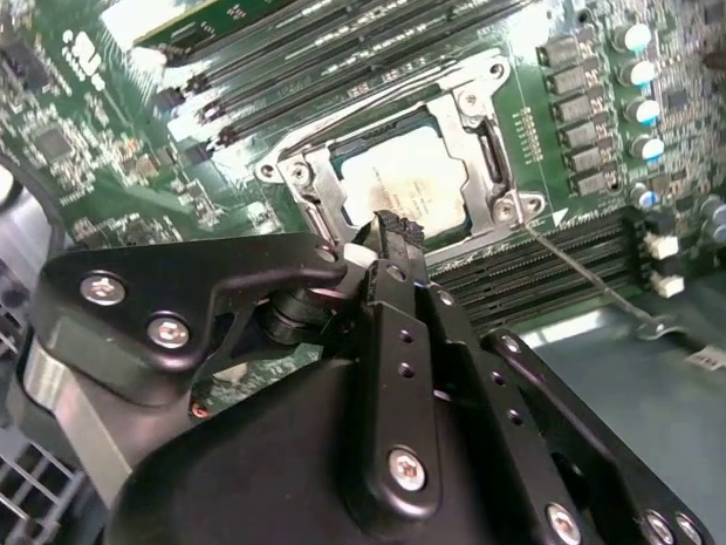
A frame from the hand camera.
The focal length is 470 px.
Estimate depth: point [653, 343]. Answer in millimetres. Somewhere near 195 mm.
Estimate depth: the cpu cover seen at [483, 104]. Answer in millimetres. Somewhere near 169 mm.
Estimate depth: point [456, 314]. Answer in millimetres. Somewhere near 122 mm.
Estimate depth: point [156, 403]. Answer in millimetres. Somewhere near 68 mm.
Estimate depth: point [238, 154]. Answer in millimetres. Somewhere near 183 mm.
